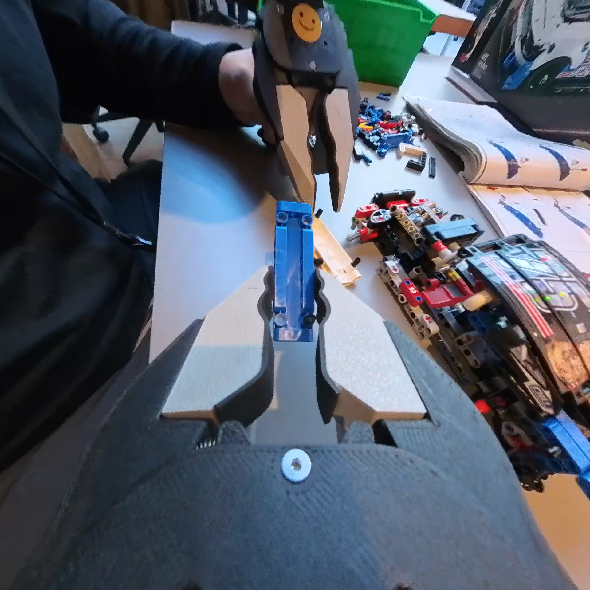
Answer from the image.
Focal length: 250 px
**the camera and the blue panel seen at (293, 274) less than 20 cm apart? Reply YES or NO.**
YES.

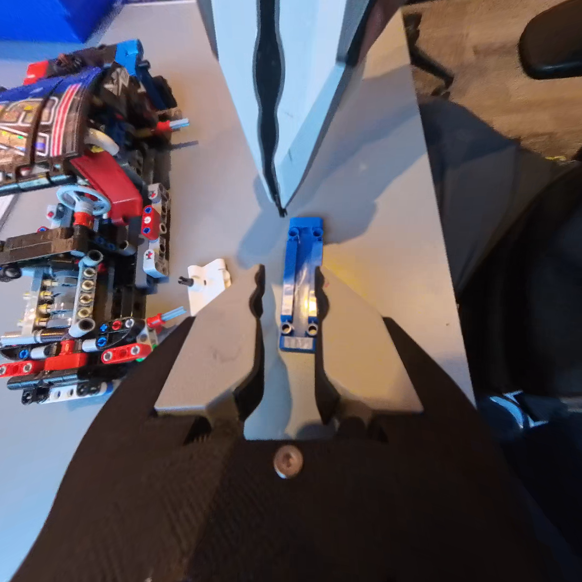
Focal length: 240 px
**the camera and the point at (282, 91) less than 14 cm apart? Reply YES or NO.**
YES.

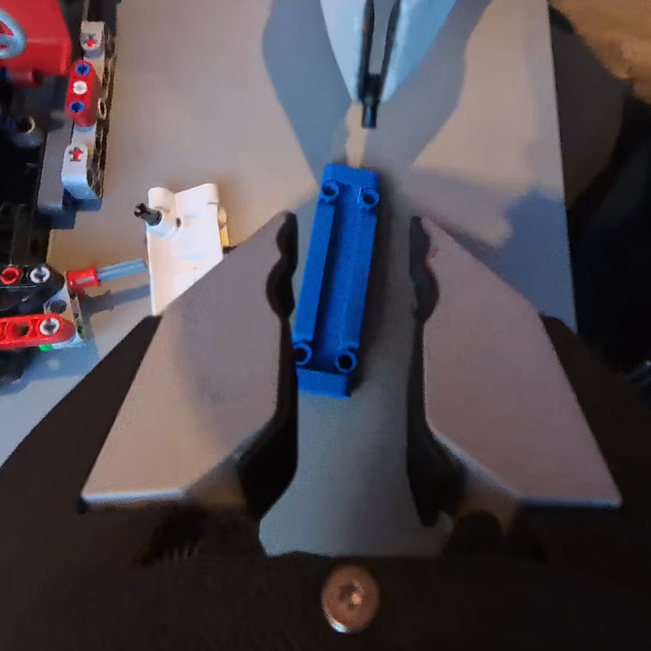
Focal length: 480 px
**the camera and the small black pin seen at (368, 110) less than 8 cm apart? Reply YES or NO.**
NO.

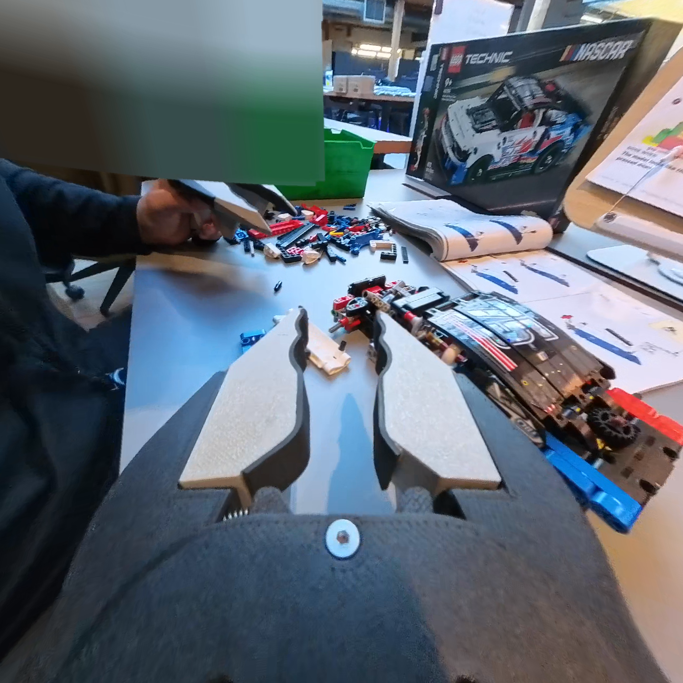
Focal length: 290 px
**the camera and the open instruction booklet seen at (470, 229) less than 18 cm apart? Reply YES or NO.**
NO.

